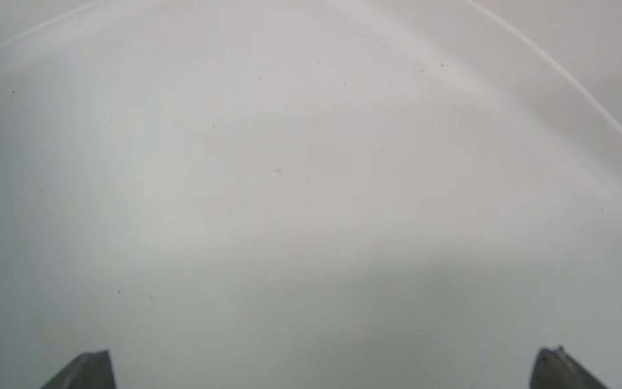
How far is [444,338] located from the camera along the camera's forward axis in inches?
8.07

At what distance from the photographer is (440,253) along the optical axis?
8.88 inches

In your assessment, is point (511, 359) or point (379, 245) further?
point (379, 245)

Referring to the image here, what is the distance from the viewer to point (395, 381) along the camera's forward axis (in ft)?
0.646

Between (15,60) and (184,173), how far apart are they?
171 mm

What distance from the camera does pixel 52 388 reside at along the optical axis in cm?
8.7

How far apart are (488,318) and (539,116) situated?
0.121 m

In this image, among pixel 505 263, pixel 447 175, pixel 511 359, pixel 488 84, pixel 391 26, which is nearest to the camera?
pixel 511 359

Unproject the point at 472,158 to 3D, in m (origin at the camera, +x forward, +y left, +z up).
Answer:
(0.258, -0.095, 0.021)

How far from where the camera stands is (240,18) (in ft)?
1.135

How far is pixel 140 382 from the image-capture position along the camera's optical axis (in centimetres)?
20.0

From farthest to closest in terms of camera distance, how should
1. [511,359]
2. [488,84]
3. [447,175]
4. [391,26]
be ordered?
[391,26] > [488,84] > [447,175] > [511,359]

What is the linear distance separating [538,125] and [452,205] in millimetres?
77

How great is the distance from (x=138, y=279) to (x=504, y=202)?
0.192 metres

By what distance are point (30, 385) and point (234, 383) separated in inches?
3.25

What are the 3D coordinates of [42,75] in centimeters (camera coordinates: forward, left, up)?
(31.4, 19.3, 8.1)

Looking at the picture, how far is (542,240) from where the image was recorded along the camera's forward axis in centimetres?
22.9

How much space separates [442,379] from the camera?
19.7 centimetres

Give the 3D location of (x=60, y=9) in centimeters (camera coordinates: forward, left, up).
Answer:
(33.0, 19.4, 13.4)

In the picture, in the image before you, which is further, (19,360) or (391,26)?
(391,26)

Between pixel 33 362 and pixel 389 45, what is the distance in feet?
0.883

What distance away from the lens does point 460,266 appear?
0.728 feet
